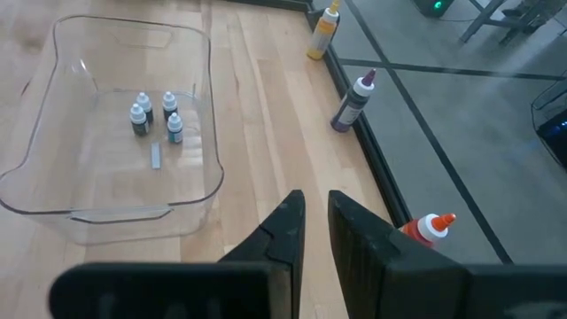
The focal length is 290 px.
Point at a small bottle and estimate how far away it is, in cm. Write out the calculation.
Pixel: (138, 119)
Opposite edges: (134, 103), (142, 134)
Size in pixels = √((142 - 134)² + (134 - 103)²) = 32 px
True size ≈ 4.4 cm
Depth = focal length · true size / size in pixels = 290 · 4.4 / 32 = 39.9 cm
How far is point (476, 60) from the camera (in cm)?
265.8
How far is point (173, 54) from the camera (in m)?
0.488
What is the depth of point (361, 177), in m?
0.448
